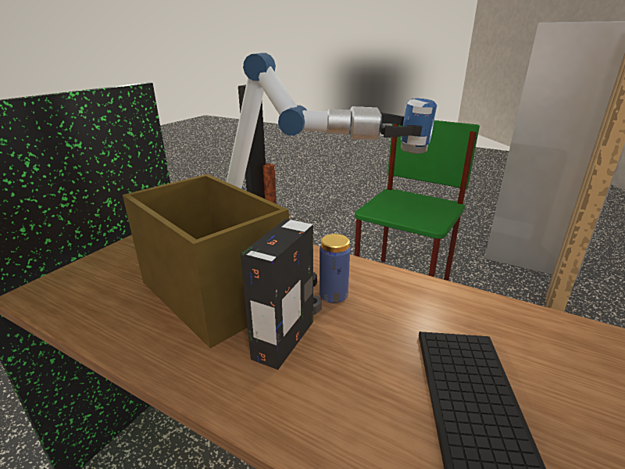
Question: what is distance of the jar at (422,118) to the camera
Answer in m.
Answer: The depth of the jar at (422,118) is 0.802 meters.

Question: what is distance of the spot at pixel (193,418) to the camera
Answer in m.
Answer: The depth of the spot at pixel (193,418) is 0.593 meters.

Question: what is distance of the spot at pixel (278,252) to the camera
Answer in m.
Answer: The depth of the spot at pixel (278,252) is 0.601 meters.

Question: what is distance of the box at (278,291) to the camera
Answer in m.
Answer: The depth of the box at (278,291) is 0.618 meters.

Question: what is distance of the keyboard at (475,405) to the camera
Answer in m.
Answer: The depth of the keyboard at (475,405) is 0.593 meters.

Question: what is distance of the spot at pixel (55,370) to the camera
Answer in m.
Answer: The depth of the spot at pixel (55,370) is 1.093 meters.

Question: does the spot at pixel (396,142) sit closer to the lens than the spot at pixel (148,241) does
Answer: no

